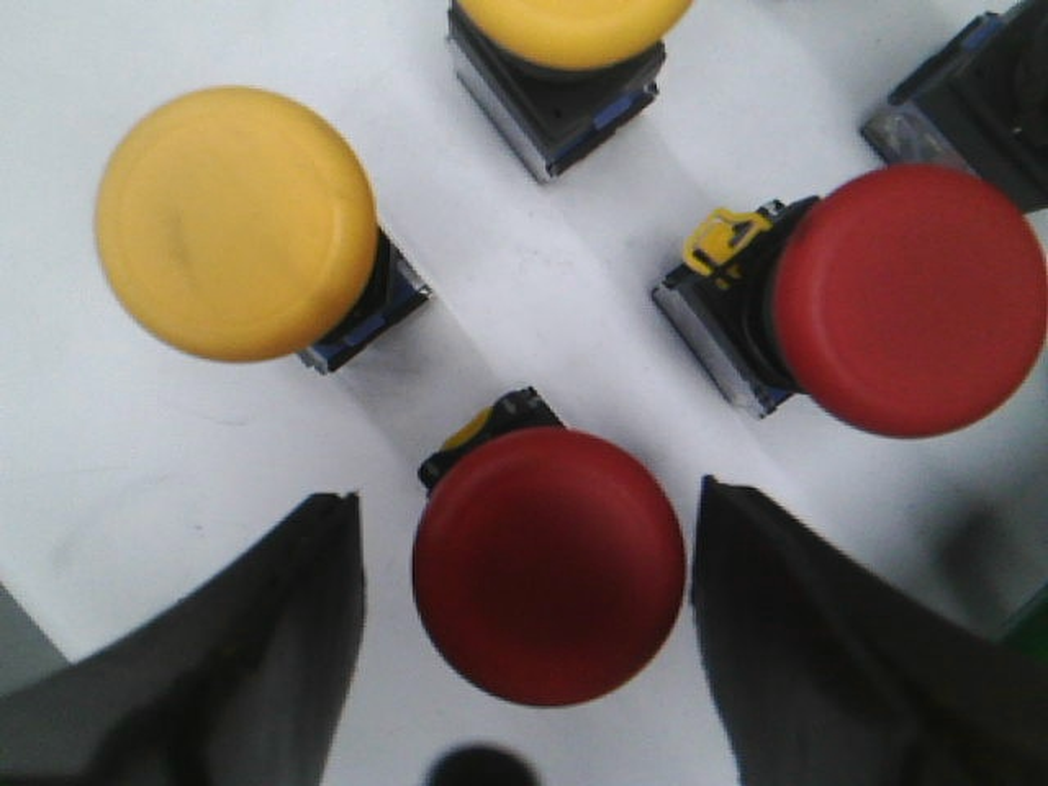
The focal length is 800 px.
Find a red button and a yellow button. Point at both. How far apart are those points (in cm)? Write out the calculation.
Red button: at (551, 544), depth ≈ 11.2 cm
Yellow button: at (238, 225), depth ≈ 11.1 cm
Gap in the image plane ≈ 6.2 cm
Depth gap = 11.2 − 11.1 = 0.1 cm
Distance = √(gap in the image plane² + depth gap²) = √(6.2² + 0.1²) = 6.2 cm
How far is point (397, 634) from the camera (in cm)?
18.6
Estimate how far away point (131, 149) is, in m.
0.111
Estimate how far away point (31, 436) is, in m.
0.184
